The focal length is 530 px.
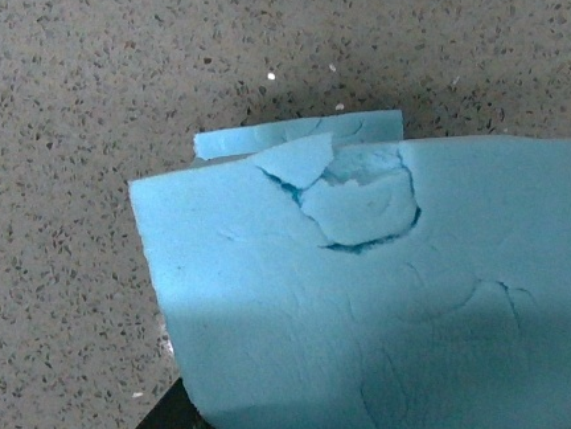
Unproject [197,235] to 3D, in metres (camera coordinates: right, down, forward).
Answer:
(-0.011, 0.003, 0.068)

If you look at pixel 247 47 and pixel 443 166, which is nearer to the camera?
pixel 443 166

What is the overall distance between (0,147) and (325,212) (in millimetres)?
189

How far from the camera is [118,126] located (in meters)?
0.210

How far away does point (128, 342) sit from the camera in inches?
8.29

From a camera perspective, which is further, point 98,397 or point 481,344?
point 98,397

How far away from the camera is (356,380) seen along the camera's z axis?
0.219 ft

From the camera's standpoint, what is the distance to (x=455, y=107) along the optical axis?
0.201 metres

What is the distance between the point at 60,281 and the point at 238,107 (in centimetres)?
9.7

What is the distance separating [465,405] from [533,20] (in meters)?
0.181

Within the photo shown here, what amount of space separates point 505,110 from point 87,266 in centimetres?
17.3

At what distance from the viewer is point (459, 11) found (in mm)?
200

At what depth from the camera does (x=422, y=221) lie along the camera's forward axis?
0.064m

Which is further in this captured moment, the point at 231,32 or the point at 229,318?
the point at 231,32

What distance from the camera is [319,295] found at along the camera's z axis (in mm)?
66

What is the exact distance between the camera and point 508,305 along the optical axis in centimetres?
6.4

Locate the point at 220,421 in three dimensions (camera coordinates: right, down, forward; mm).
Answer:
(-9, 28, 71)

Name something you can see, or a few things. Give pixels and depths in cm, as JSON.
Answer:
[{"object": "held block", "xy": [382, 335], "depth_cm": 6.6}]
